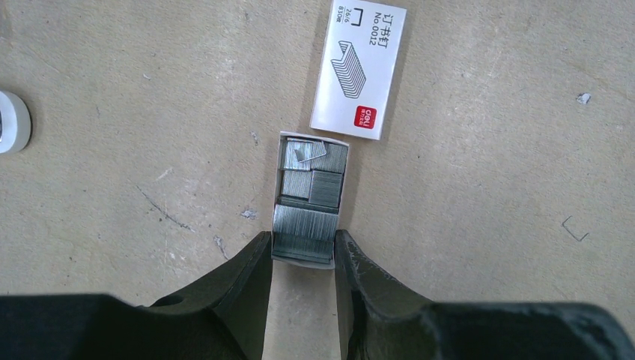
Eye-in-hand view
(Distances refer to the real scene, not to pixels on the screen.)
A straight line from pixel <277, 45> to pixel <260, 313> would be 4 inches long.
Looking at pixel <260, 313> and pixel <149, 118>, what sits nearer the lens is pixel <260, 313>.
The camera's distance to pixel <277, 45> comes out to 6 inches.
